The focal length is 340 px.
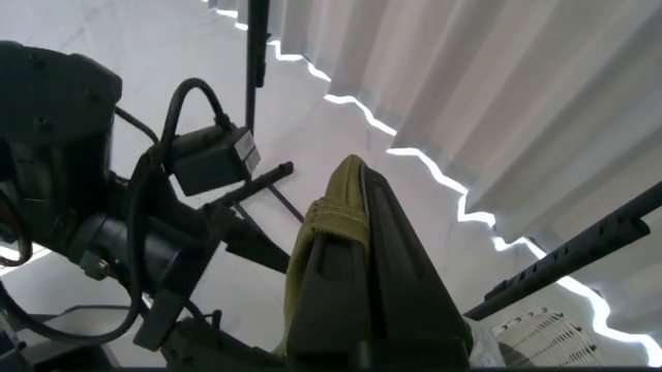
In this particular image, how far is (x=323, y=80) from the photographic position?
5.615 ft

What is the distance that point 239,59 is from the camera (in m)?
1.662

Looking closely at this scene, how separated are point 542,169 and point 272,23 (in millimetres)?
1420

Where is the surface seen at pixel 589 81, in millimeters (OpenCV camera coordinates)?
(706, -284, 895)

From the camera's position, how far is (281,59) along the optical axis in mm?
1743

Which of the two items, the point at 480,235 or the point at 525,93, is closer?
the point at 525,93

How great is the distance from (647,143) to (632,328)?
0.680 m

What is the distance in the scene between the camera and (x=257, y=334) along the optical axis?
2.984 feet

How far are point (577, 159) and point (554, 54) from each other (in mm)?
322

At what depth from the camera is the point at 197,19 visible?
180.1cm

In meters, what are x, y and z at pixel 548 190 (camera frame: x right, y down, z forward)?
(0.727, 0.016, 1.096)

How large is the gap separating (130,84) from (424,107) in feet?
4.018

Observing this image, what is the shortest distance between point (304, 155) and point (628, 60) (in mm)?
1021

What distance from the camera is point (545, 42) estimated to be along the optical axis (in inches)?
37.92

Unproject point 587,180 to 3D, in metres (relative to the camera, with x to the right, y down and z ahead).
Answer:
(0.773, -0.017, 0.990)

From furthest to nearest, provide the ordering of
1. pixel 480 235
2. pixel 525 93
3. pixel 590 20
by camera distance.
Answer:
1. pixel 480 235
2. pixel 525 93
3. pixel 590 20

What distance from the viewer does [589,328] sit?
45.34 inches

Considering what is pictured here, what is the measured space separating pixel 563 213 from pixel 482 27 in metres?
0.682

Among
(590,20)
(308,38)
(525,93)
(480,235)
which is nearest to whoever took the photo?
(590,20)

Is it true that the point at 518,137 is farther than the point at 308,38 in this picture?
No

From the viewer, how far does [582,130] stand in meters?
0.970

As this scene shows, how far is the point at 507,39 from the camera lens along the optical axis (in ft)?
3.420
